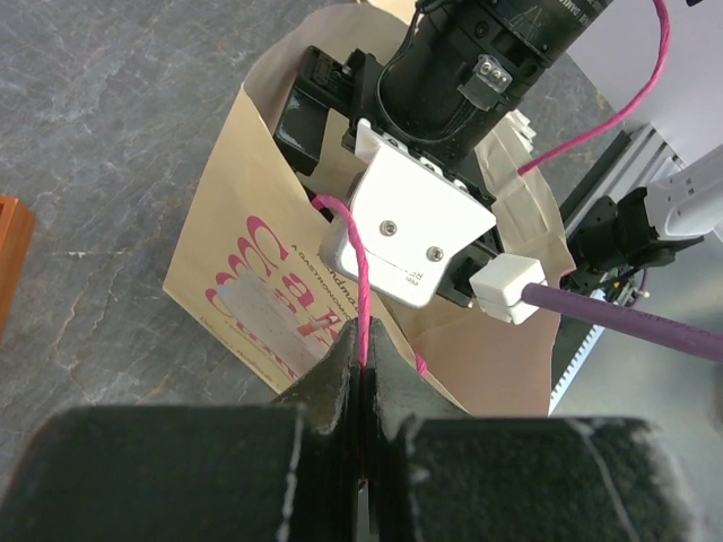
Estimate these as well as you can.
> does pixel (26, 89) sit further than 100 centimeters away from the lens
No
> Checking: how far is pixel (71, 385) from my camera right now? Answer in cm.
Pixel (71, 385) sits about 36.9 centimeters away.
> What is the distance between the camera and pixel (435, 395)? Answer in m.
Estimated at 0.084 meters.
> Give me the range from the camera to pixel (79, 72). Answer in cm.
Estimated at 43.2 centimeters.
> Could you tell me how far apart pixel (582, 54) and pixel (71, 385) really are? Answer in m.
It's about 0.843 meters.
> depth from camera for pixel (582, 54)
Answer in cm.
Looks like 73.0 centimeters.
